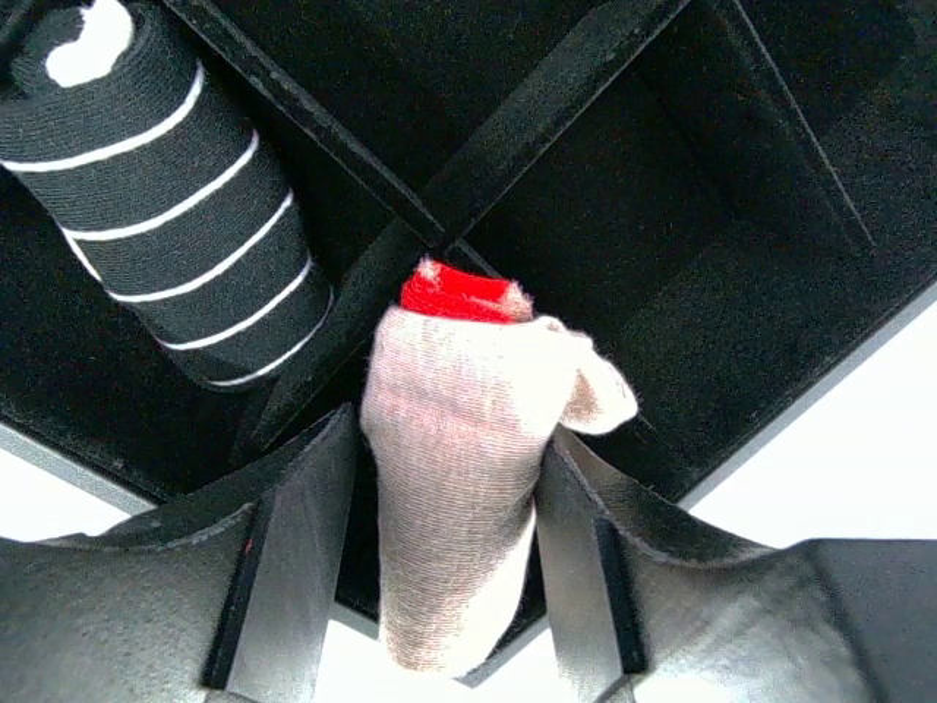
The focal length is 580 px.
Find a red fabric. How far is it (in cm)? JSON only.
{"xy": [454, 293], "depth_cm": 11.9}
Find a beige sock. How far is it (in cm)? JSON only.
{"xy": [466, 399], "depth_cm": 11.7}
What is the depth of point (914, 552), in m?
0.03
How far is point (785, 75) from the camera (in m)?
0.18
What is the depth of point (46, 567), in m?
0.04
